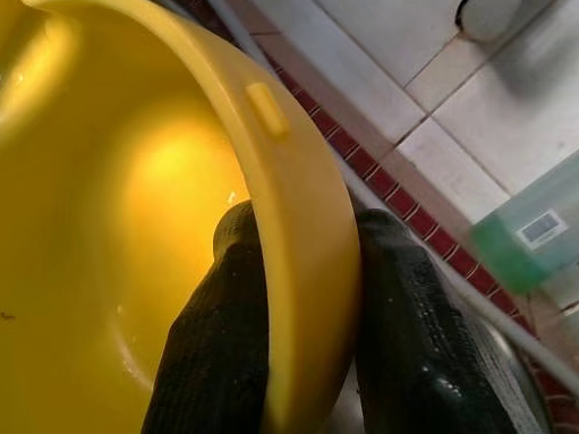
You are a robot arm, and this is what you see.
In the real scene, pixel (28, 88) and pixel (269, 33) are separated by 10.4 inches, point to point.
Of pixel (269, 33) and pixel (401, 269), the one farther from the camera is pixel (269, 33).
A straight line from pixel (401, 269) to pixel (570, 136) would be 13.5 inches long.
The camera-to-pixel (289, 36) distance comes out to 15.0 inches.
